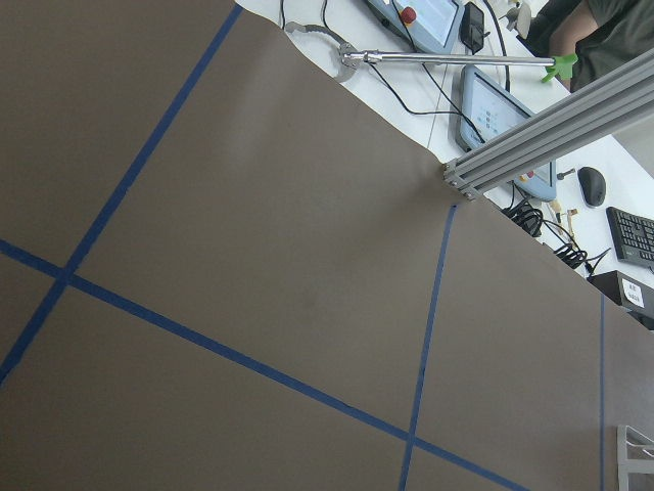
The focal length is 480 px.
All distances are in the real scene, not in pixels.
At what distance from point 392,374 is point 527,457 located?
0.256 m

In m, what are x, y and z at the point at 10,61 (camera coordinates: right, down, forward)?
(-0.284, -0.167, 0.422)

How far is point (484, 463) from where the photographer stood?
601mm

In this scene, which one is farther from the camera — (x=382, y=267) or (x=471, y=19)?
(x=471, y=19)

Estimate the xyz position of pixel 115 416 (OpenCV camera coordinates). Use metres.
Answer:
(-0.173, 0.138, 0.388)

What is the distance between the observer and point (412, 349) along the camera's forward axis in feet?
1.933

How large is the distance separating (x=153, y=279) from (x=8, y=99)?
0.200 meters

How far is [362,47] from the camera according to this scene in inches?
34.43

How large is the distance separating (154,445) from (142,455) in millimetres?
12

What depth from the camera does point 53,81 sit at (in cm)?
43.9

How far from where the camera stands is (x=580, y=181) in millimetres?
1205

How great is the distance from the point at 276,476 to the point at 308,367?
107mm

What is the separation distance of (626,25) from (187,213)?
1645mm

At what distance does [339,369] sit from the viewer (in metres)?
0.522

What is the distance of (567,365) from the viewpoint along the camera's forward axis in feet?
2.509

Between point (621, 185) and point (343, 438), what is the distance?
1234mm

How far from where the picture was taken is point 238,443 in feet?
1.435

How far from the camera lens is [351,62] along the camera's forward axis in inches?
32.68

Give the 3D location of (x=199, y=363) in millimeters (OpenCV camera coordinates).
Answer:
(-118, 107, 439)

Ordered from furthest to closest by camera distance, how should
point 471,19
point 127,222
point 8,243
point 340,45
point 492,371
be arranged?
point 471,19
point 340,45
point 492,371
point 127,222
point 8,243

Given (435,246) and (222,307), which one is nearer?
(222,307)

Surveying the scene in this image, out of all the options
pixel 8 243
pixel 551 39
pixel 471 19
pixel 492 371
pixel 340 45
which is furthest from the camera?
pixel 551 39
